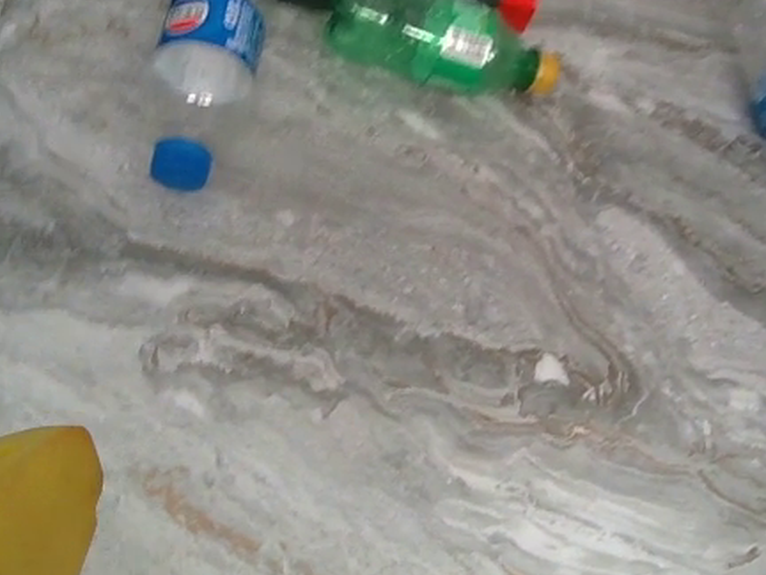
If the image were rotated 90 degrees clockwise, would the green bottle located at (435,39) be above or below the blue-labelled bottle located at (210,41)?
Answer:
below
Tallying items from right to left across the image, does the green bottle located at (435,39) get tallied before the blue-labelled bottle located at (210,41)?
Answer:
yes
